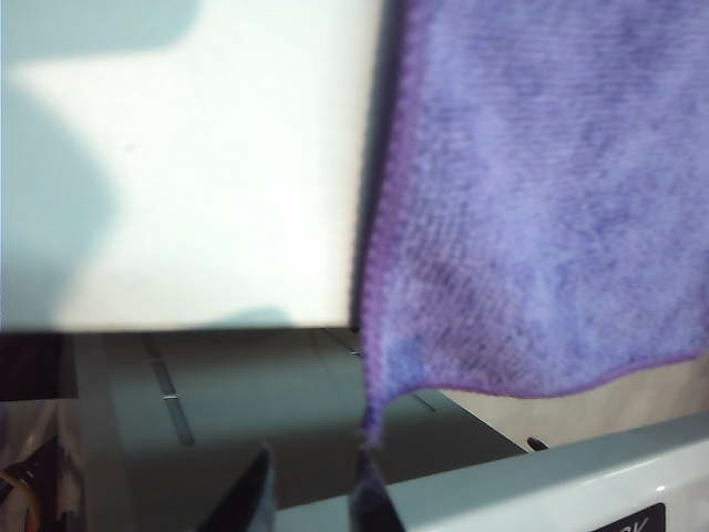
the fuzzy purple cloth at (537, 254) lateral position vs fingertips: 4.8 cm to the right
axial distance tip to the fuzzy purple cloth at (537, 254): 3.7 cm
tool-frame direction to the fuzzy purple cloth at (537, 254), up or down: up
